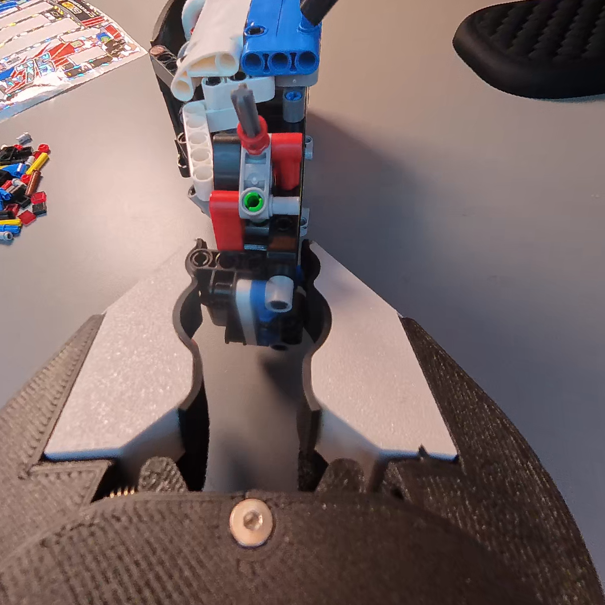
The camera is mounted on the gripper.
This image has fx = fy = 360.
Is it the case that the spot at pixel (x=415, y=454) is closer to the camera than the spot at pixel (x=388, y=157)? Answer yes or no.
Yes

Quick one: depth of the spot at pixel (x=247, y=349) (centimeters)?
Close to 17.6 cm.

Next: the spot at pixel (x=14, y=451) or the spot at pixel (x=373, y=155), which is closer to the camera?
Should be the spot at pixel (x=14, y=451).

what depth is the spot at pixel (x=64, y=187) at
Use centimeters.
I'd say 22.2 cm.

